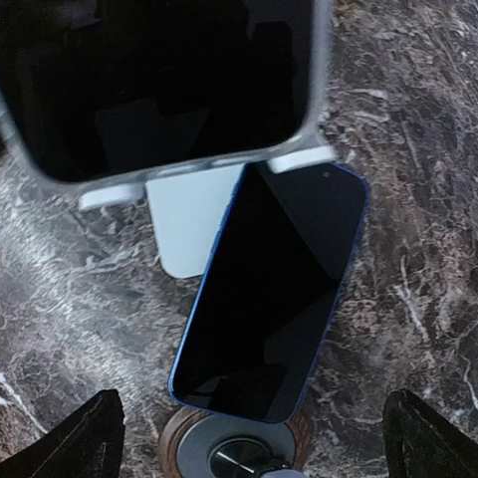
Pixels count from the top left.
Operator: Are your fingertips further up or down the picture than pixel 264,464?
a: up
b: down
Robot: a
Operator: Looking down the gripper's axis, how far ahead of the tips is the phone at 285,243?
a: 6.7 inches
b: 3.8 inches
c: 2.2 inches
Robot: b
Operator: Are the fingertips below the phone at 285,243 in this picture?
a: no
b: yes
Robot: b
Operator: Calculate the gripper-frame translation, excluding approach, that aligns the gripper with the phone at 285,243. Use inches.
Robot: Right: 0.6 inches, up: 0.3 inches
